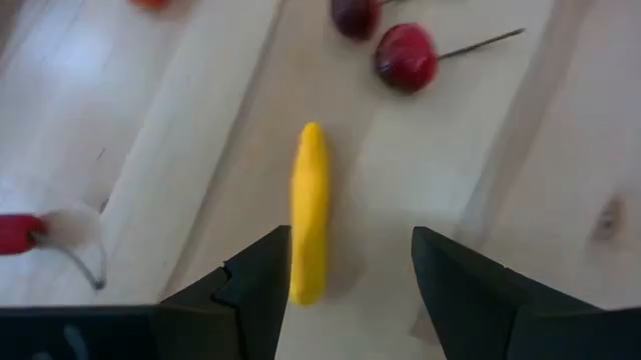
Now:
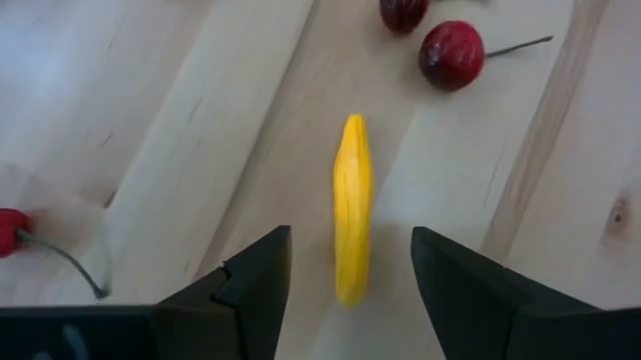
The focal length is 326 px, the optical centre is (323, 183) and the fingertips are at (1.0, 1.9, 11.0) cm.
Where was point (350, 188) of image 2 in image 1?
[305, 195]
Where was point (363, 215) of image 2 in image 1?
[318, 220]
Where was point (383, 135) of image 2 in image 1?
[343, 140]
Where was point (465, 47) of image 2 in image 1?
[414, 52]
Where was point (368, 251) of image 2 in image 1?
[325, 254]
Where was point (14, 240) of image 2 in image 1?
[27, 241]
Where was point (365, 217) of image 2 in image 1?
[320, 221]
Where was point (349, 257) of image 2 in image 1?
[304, 259]
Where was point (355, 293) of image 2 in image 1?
[309, 294]
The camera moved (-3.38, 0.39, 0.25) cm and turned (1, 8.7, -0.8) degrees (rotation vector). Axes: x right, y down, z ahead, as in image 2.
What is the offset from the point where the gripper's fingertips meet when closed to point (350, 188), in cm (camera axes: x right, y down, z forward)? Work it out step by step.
In image 1: (305, 195)
Lens distortion: small
Corrected for the turn = (305, 195) rotated by (-1, -8.7, 0.8) degrees = (254, 200)
Shift in x = 254 - 350 = -96 px
Pixels from centre = 254 - 323 = -69 px
Depth = (focal length × move right - pixels from centre × move ahead) / shift = (326 × (-3.38) - (-69) × 0.25) / (-96) = (-1101.88 - (-17.25)) / (-96) = -1084.63 / (-96) = 11.3 cm
Right of the camera = (x - centre x) × depth / focal length = (350 - 323) × 11.3 / 326 = 0.9 cm
Down from the camera = (y - centre y) × depth / focal length = (188 - 183) × 11.3 / 326 = 0.2 cm
From the fingertips = (right, down, depth) - fingertips = (0.9, 0.2, 11.3) - (1.0, 1.9, 11.0) = (-0.1, -1.7, 0.3) cm
Between the fingers? maybe
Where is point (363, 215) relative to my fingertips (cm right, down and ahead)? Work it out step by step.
In image 1: (318, 220)
Lens distortion: small
Corrected for the turn = (318, 220) rotated by (-1, -8.7, 0.8) degrees = (267, 226)
Shift in x = 267 - 363 = -96 px
Pixels from centre = 267 - 323 = -56 px
Depth = (focal length × move right - pixels from centre × move ahead) / shift = (326 × (-3.38) - (-56) × 0.25) / (-96) = (-1101.88 - (-14)) / (-96) = -1087.88 / (-96) = 11.3 cm
Right of the camera = (x - centre x) × depth / focal length = (363 - 323) × 11.3 / 326 = 1.4 cm
Down from the camera = (y - centre y) × depth / focal length = (215 - 183) × 11.3 / 326 = 1.1 cm
From the fingertips = (right, down, depth) - fingertips = (1.4, 1.1, 11.3) - (1.0, 1.9, 11.0) = (0.4, -0.8, 0.3) cm
Between the fingers? maybe
